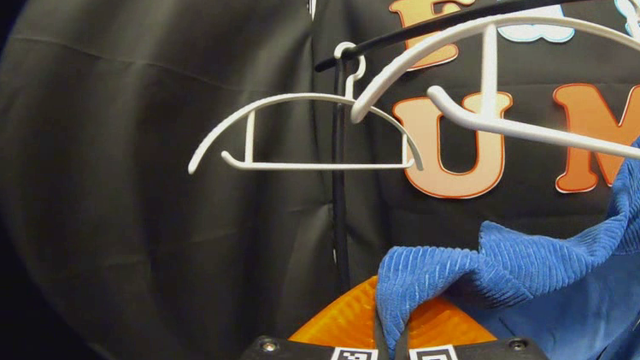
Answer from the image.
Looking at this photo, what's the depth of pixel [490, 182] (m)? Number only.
0.583

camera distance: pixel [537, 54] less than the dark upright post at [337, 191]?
No

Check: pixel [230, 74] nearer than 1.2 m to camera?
Yes

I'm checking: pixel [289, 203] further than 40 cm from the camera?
Yes

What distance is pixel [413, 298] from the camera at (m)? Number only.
0.098

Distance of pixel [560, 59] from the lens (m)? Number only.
0.418

